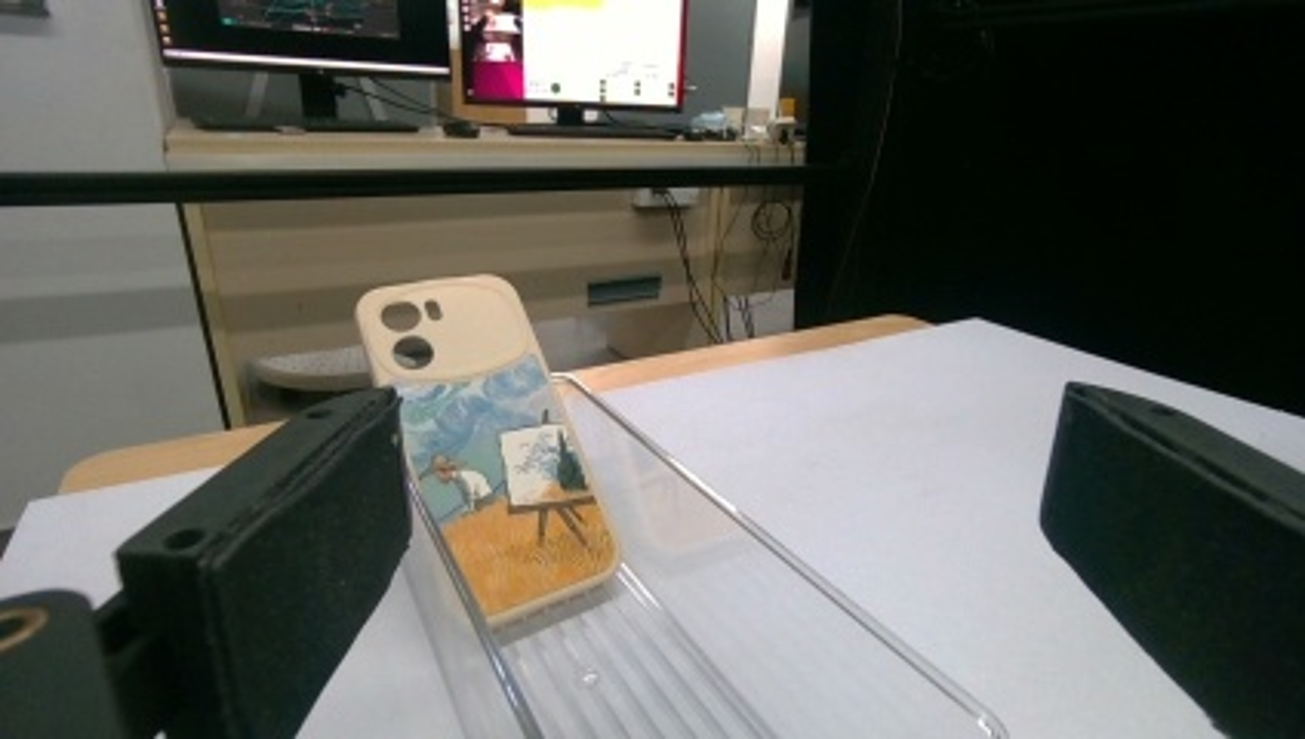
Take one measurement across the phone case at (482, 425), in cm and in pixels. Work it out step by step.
Actual size ≈ 16.5 cm
Opposite edges: (425, 283), (552, 600)
Apparent size = √((552 − 425)² + (600 − 283)²) = 341 px
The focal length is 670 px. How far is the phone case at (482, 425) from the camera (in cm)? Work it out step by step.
Depth = focal length × actual size / apparent size = 670 × 16.5 / 341 = 32.4 cm
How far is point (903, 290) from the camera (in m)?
1.712
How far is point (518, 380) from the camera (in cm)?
32.4
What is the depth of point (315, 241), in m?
1.327
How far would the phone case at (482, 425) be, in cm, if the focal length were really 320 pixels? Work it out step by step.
Depth = focal length × actual size / apparent size = 320 × 16.5 / 341 = 15.5 cm
